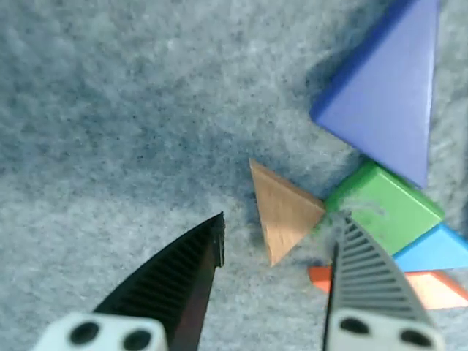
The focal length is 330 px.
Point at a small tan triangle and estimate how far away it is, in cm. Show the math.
Pixel: (285, 212)
Endpoints: (259, 212), (318, 199)
Span in the image = √((318 - 259)² + (212 - 199)²) = 60 px
Physical span ≈ 2.2 cm
Depth = focal length · physical span / span in the image = 330 · 2.2 / 60 = 12.1 cm
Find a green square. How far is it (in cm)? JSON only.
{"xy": [384, 208], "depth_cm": 11.7}
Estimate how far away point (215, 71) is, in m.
0.100
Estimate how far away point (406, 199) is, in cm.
11.4
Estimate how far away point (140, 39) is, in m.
0.095
